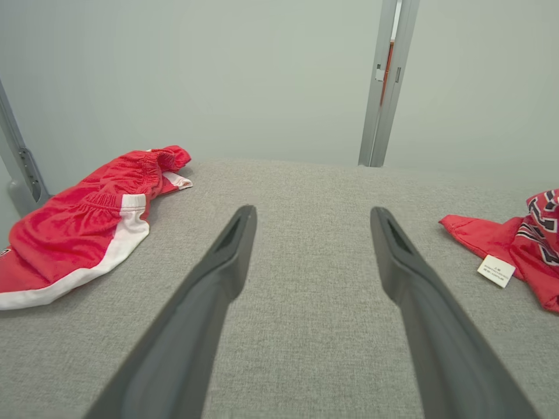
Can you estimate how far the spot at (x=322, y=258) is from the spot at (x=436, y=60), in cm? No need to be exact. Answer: 63cm.
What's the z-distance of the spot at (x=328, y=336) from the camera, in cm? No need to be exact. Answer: 21cm.
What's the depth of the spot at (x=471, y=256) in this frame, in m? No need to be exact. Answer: 0.27m.
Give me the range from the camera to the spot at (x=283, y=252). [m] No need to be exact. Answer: 0.29m.
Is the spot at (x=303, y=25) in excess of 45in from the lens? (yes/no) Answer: No.
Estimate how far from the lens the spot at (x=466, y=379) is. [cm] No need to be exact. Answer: 5cm.
